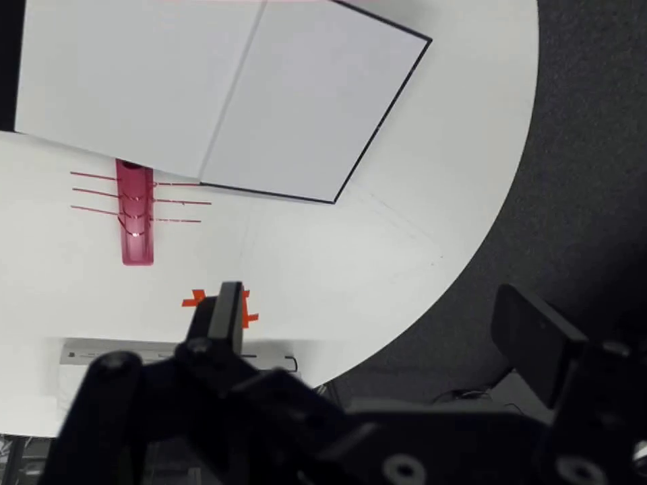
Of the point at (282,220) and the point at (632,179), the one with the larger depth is the point at (632,179).
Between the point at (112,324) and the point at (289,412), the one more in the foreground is the point at (289,412).
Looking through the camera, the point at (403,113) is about 603 mm away.
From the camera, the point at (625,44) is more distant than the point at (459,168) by 764 mm.
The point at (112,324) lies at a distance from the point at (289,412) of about 745 mm.
